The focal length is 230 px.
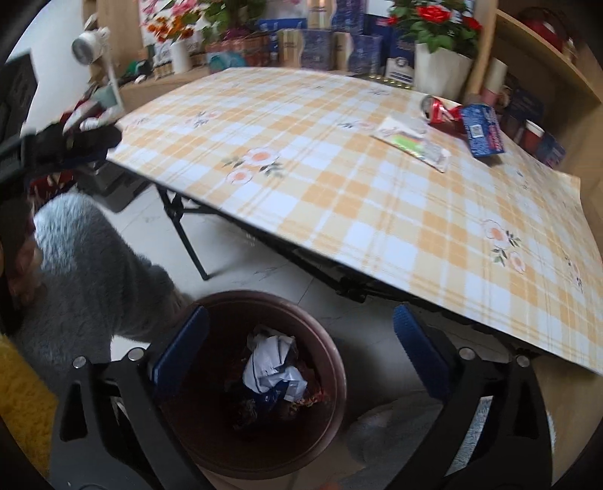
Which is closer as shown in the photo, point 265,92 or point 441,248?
point 441,248

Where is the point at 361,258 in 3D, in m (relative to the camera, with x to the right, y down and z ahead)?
(0.042, 0.012, 0.160)

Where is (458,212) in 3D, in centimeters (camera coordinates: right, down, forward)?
(15.7, -2.9, 19.4)

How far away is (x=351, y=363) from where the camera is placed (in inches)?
21.47

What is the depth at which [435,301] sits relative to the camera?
0.139m

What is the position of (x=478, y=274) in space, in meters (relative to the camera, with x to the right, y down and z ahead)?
(0.147, 0.027, 0.151)

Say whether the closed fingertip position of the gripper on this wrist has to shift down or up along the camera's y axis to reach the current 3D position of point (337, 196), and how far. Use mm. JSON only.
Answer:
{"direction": "up", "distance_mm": 76}

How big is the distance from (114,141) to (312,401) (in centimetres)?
40.4

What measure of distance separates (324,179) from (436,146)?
19.6 cm

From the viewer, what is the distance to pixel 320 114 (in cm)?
30.9

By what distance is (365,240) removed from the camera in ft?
0.557

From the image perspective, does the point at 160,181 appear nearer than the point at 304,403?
Yes

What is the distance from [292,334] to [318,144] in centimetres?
26.8

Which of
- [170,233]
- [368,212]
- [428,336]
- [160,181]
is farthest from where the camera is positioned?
[170,233]

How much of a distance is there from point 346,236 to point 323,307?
51.0cm

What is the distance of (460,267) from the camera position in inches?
6.15

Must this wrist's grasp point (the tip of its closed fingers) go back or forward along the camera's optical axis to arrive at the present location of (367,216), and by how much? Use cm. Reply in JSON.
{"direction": "forward", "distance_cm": 5.6}

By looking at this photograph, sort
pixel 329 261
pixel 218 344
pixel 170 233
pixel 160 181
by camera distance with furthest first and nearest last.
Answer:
pixel 170 233 → pixel 218 344 → pixel 160 181 → pixel 329 261

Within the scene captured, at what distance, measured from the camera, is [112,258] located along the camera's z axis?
0.241 m

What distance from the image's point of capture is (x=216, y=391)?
359 mm

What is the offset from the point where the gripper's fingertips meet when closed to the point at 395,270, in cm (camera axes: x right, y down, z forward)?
(6.5, -1.6, 2.5)

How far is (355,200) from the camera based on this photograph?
0.195 meters

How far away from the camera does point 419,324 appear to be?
0.086 metres

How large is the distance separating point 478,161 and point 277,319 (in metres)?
0.394

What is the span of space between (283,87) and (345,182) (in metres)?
0.342

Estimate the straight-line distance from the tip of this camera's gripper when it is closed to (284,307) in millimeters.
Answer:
179

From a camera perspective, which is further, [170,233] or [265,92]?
[170,233]
